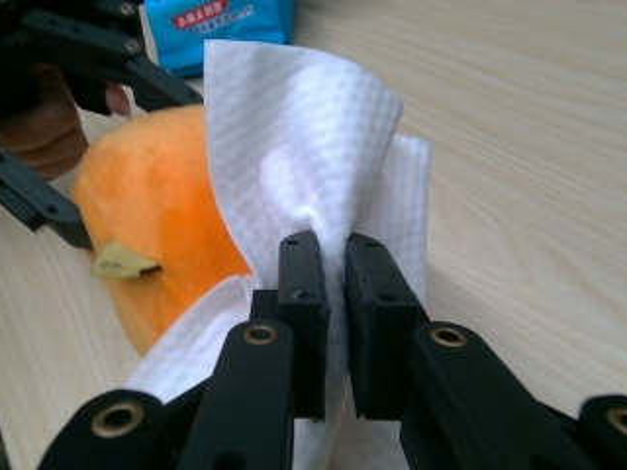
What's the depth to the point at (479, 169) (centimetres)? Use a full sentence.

Along the camera's viewing axis, the point at (479, 169) is 25.5 cm out.

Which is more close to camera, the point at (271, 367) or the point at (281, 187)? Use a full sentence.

Of the point at (271, 367) and the point at (281, 187), the shallower in depth is the point at (271, 367).

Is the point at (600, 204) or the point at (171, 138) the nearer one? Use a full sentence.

In this photo, of the point at (600, 204) and the point at (171, 138), the one closer to the camera is the point at (171, 138).

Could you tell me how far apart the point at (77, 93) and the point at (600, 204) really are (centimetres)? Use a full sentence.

The vector from the point at (77, 93) to the point at (600, 204) has a length of 26.9 cm.

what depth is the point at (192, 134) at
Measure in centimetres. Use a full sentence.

Along the camera's viewing axis, the point at (192, 134) is 12.8 cm out.

